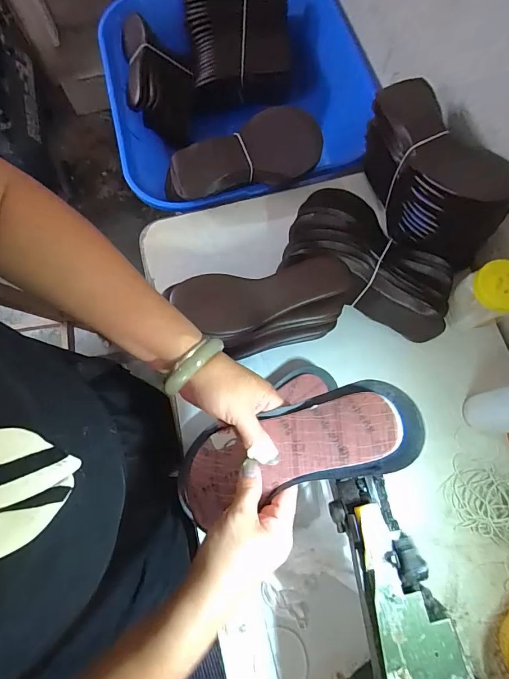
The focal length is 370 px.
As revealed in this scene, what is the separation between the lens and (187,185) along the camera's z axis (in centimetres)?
62.1

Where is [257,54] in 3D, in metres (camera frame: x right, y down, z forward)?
(0.006, -0.628, 0.816)

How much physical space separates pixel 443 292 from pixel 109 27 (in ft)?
2.945

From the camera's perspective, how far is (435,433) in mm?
547

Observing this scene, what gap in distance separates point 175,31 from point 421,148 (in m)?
0.715

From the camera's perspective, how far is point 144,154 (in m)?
0.795

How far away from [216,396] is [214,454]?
0.092m

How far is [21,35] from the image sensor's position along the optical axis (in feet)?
4.899

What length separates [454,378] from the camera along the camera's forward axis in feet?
1.854

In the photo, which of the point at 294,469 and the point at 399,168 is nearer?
the point at 294,469

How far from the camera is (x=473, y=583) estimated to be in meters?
0.493

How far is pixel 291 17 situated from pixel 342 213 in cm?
74.0

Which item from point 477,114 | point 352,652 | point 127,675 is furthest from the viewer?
point 477,114

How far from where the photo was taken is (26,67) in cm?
145.9

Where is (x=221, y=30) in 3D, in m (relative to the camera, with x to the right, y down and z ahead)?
(-0.071, -0.653, 0.783)

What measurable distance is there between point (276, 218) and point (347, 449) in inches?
17.93

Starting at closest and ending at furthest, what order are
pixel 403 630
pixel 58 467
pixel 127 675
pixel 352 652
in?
1. pixel 58 467
2. pixel 127 675
3. pixel 403 630
4. pixel 352 652

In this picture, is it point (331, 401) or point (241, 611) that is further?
point (241, 611)

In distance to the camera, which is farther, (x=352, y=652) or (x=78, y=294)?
(x=352, y=652)

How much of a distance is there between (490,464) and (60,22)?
2.217m

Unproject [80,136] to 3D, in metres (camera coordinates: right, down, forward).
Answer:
(-0.777, -0.907, 1.657)

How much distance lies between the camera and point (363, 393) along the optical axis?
0.316 metres

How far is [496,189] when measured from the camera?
460 millimetres
